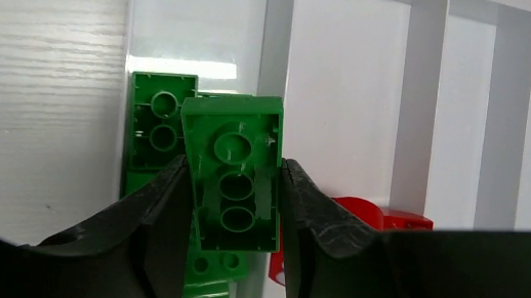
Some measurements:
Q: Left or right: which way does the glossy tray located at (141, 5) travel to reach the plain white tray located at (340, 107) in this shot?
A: right
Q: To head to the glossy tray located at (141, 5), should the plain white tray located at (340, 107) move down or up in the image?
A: up
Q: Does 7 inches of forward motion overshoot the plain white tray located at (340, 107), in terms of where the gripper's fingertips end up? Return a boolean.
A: true
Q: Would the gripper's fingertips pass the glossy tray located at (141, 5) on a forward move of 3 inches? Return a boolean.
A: false
